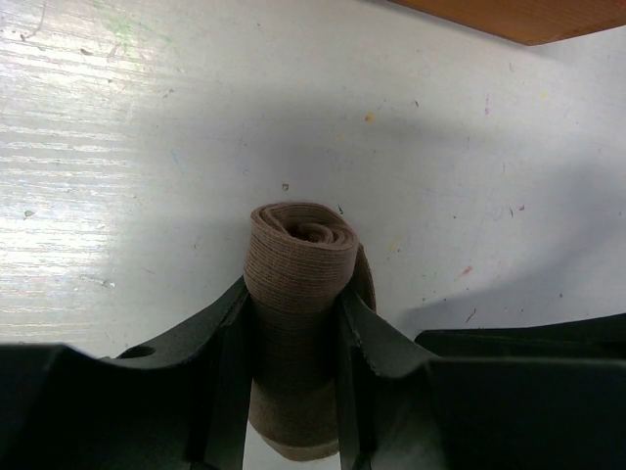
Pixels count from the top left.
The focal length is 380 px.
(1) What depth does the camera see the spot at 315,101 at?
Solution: About 145 mm.
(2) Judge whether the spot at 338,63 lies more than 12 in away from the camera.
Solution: No.
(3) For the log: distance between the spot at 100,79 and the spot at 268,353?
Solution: About 103 mm.
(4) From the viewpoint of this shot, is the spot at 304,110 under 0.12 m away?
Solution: No.
